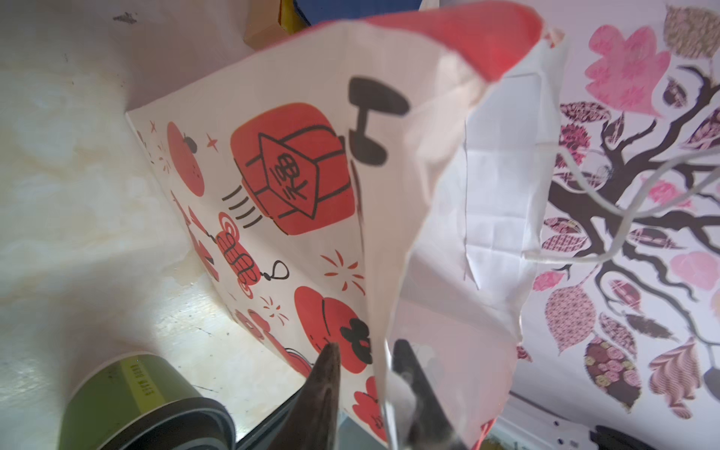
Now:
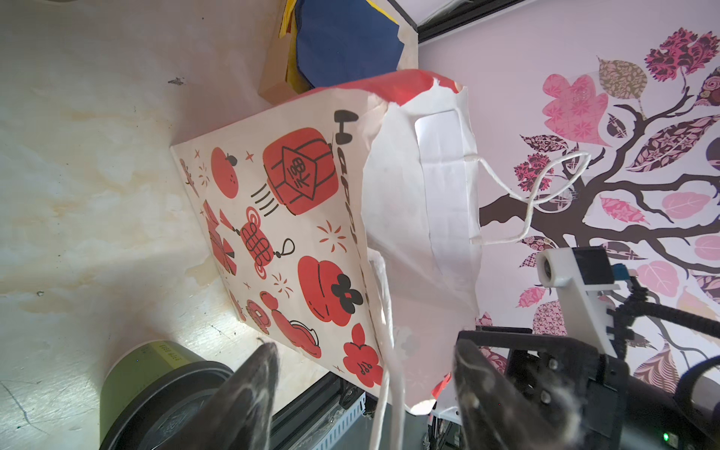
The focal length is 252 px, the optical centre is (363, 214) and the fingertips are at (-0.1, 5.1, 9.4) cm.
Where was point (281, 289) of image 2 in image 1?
[273, 314]
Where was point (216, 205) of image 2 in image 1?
[183, 200]
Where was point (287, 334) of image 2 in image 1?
[284, 356]
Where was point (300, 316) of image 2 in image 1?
[299, 346]
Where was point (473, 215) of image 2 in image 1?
[533, 224]
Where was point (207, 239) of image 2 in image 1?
[186, 231]
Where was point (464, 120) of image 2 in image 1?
[551, 91]
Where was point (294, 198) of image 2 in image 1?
[284, 212]
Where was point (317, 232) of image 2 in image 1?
[320, 262]
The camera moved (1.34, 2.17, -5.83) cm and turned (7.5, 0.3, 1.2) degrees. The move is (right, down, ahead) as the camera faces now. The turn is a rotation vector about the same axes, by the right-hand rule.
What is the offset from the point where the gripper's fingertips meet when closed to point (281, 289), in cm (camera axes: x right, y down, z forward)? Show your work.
Same point in image 1: (273, 314)
Lens distortion: small
Corrected for the turn = (273, 314) rotated by (-7.5, -0.3, -1.2) degrees = (268, 357)
Shift in y = 357 - 289 = 68 px
Pixels from centre = 357 - 214 = 143 px
Depth = (focal length * move down - pixels from centre * move ahead) / shift = (252 * 2.17 - 143 * (-5.83)) / 68 = (546.84 - (-833.69)) / 68 = 1380.53 / 68 = 20.3 cm
Right of the camera ~ -6.7 cm
Down from the camera ~ 5.7 cm
Offset = (right, down, depth) - fingertips = (-6.7, 5.7, 20.3) - (-0.1, 5.1, 9.4) = (-6.6, 0.6, 10.9) cm
Is that point where the fingertips would close? no
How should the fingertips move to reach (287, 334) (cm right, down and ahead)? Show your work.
Same point in image 1: (284, 356)
Lens distortion: small
Corrected for the turn = (284, 356) rotated by (-7.5, -0.3, -1.2) degrees = (279, 405)
Shift in y = 405 - 334 = 71 px
Pixels from centre = 405 - 214 = 191 px
Depth = (focal length * move down - pixels from centre * move ahead) / shift = (252 * 2.17 - 191 * (-5.83)) / 71 = (546.84 - (-1113.53)) / 71 = 1660.37 / 71 = 23.4 cm
Right of the camera ~ -7.1 cm
Down from the camera ~ 10.4 cm
Offset = (right, down, depth) - fingertips = (-7.1, 10.4, 23.4) - (-0.1, 5.1, 9.4) = (-7.0, 5.3, 14.0) cm
Is that point where the fingertips would close? no
